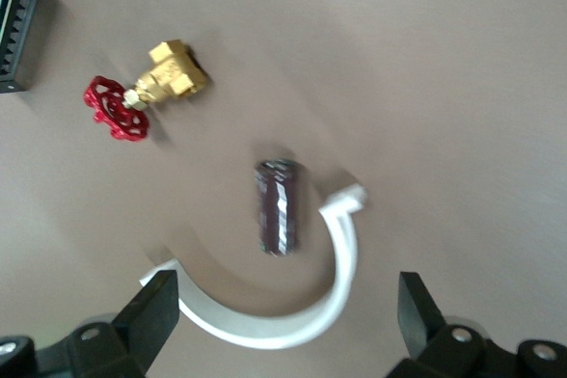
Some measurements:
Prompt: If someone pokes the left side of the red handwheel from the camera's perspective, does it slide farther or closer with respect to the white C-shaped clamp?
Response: closer

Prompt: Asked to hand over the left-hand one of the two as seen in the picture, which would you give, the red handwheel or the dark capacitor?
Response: the red handwheel

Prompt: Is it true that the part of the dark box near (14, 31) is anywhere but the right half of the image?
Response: yes

